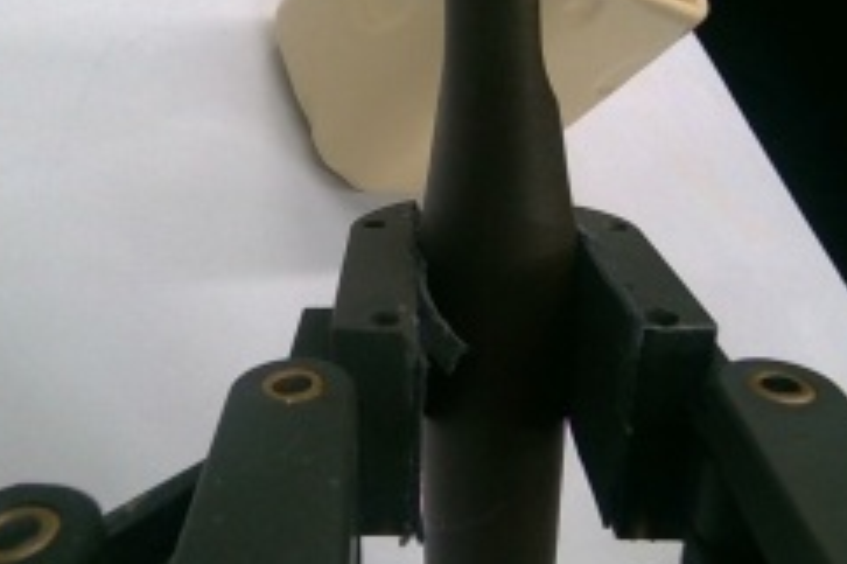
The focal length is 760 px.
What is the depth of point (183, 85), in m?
0.236
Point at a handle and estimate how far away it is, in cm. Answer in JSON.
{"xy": [498, 274], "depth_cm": 9.1}
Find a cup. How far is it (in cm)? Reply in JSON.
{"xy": [386, 33], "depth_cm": 21.8}
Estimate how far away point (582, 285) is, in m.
0.094
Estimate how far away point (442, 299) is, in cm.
9.4
